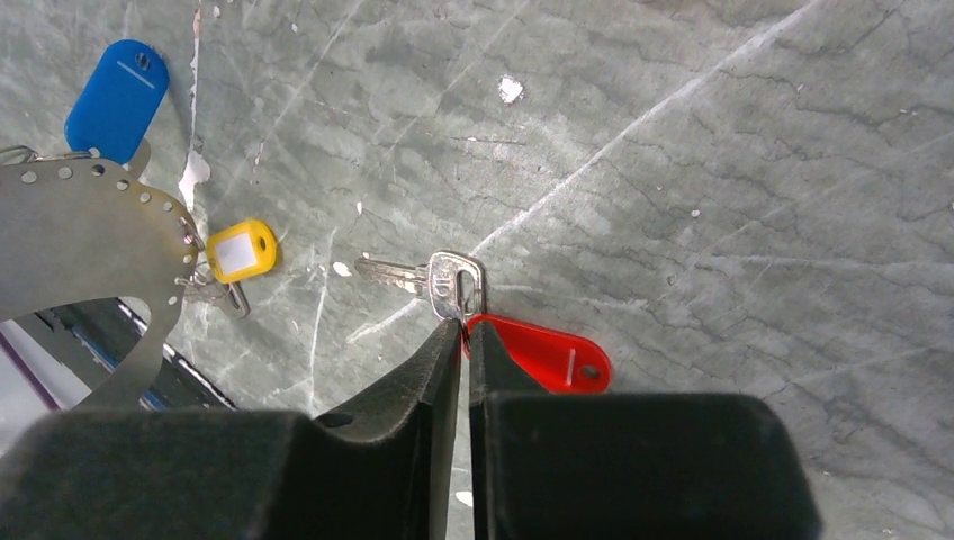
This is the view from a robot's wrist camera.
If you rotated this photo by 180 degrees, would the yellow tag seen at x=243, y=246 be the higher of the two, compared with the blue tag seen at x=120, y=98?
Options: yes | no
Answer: yes
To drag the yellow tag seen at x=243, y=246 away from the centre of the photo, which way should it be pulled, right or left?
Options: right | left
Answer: left
